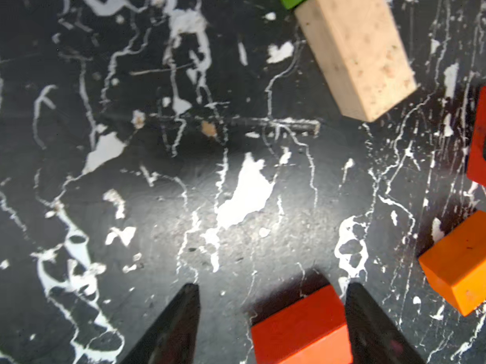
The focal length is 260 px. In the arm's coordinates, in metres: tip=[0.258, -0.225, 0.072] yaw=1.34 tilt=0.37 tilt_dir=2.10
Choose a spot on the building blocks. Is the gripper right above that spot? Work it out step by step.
Building blocks: pixel (354, 41)
Going straight down, the gripper lands at: (247, 221)
Offset right in the picture ≈ 0.044 m
Offset up in the picture ≈ 0.089 m
Picture right, in the arm's axes = (cos(yaw), sin(yaw)) = (cos(1.34), sin(1.34)) = (0.229, 0.973)
Picture up, in the arm's axes = (-sin(yaw), cos(yaw)) = (-0.973, 0.229)
Move = offset right * picture right + offset up * picture up = 0.044 * (0.229, 0.973) + 0.089 * (-0.973, 0.229) = (-0.077, 0.063) m
Goal = tip + move = (0.258, -0.225) + (-0.077, 0.063) = (0.181, -0.162) m
Distance to move = sqrt((-0.077)^2 + 0.063^2) = 0.099 m
Lined up (within 0.02 m)? 0.099 >= 0.02, so no
